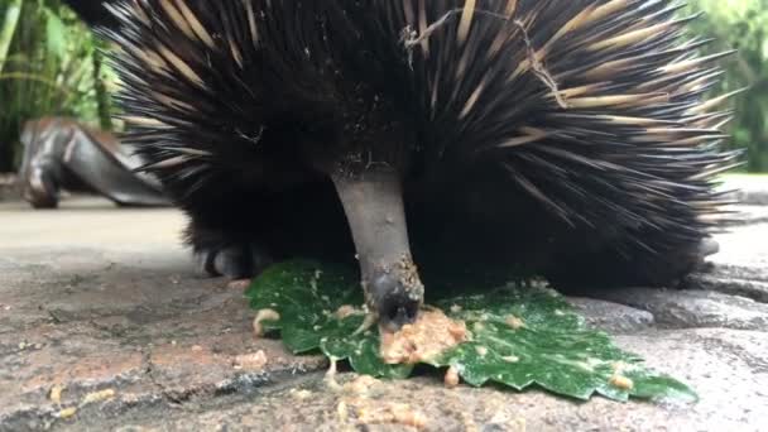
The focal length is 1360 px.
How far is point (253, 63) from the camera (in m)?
0.445
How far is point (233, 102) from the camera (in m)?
0.463
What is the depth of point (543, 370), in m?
0.425
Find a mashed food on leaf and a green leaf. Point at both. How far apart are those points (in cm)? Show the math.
Mashed food on leaf: at (422, 339), depth ≈ 44.2 cm
Green leaf: at (489, 317), depth ≈ 47.9 cm
Gap across the image ≈ 2.5 cm
Depth gap = 47.9 - 44.2 = 3.7 cm
Total distance = sqrt(gap across the image^2 + depth gap^2) = sqrt(2.5^2 + 3.7^2) = 4.5 cm
